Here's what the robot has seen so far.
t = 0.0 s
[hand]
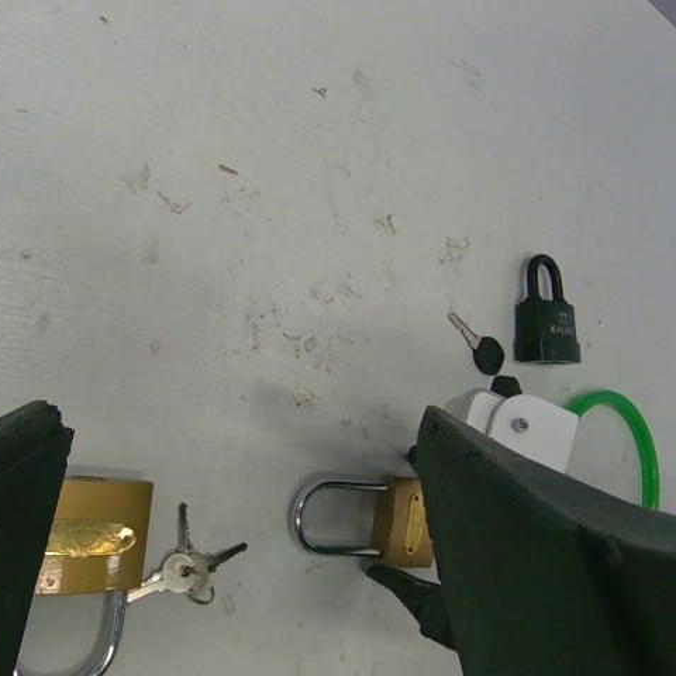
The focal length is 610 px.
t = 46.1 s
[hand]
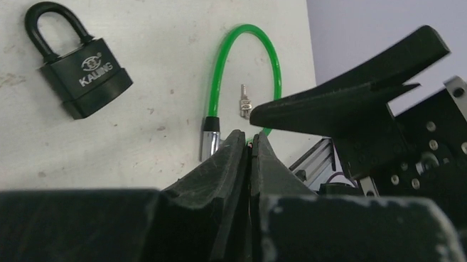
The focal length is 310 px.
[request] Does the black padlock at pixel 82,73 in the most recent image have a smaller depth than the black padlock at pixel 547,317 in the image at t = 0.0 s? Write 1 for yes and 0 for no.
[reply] 1
